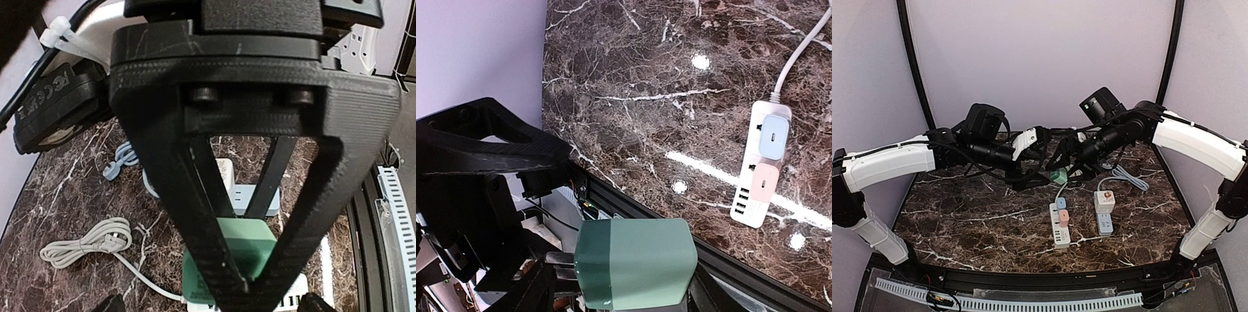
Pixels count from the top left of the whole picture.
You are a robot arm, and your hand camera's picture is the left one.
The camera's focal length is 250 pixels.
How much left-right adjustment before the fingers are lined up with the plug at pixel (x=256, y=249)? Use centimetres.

1.6 cm right

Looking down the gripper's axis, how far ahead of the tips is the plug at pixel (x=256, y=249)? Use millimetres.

about 11 mm

